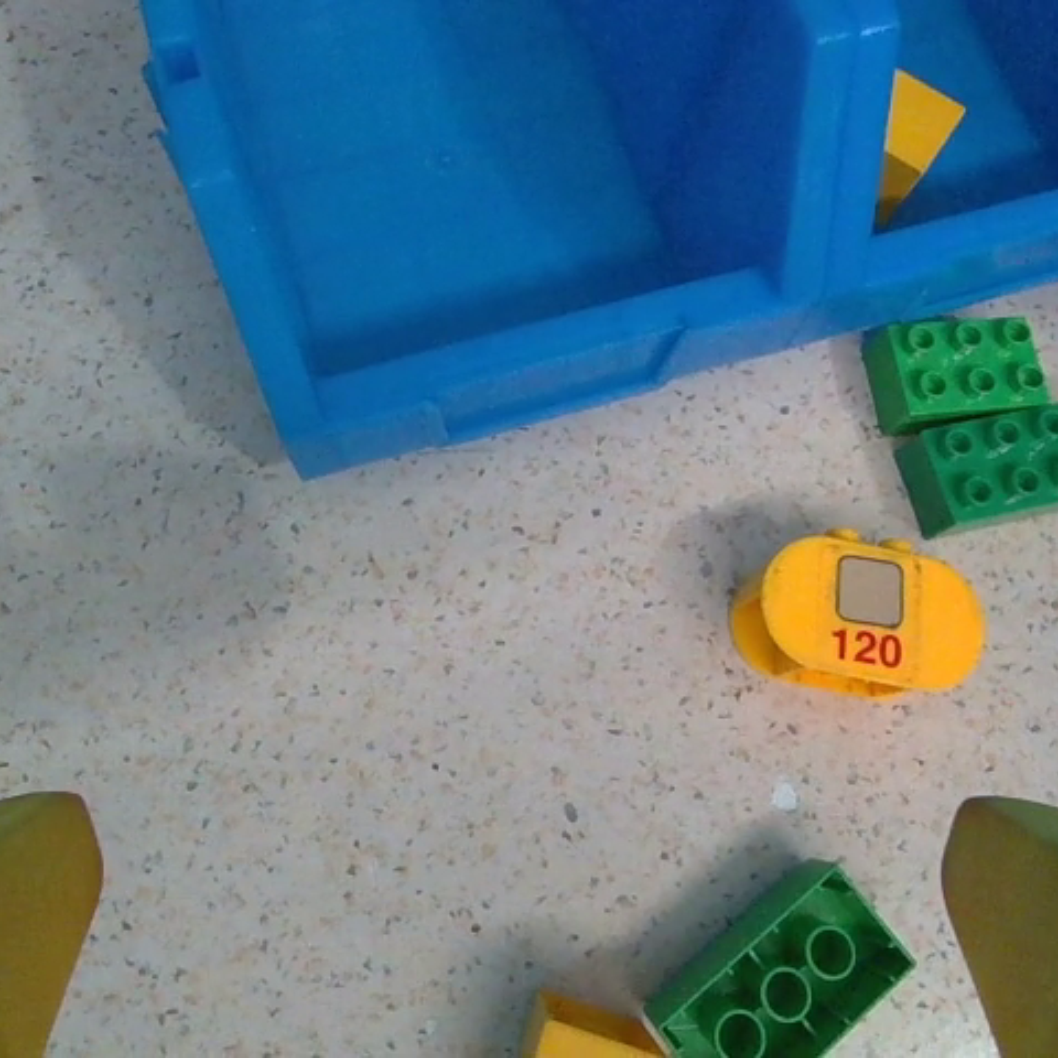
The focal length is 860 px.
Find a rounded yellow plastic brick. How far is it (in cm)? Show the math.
Pixel: (845, 616)
Endpoints: (740, 588), (982, 641)
Apparent span = √((982 - 740)² + (641 - 588)²) = 248 px
True span ≈ 6.6 cm
Depth = focal length × true span / apparent span = 860 × 6.6 / 248 = 22.9 cm
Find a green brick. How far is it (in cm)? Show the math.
Pixel: (1017, 463)
Endpoints: (1006, 412), (1028, 513)
Apparent span = √((1028 - 1006)² + (513 - 412)²) = 103 px
True span ≈ 3.2 cm
Depth = focal length × true span / apparent span = 860 × 3.2 / 103 = 26.7 cm
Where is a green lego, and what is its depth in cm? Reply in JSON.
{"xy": [776, 990], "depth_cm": 22.5}
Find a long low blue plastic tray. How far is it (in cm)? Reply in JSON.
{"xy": [488, 214], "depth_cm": 30.1}
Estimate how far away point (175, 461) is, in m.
0.27
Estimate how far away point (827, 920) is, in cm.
23.0
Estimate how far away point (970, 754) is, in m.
0.26
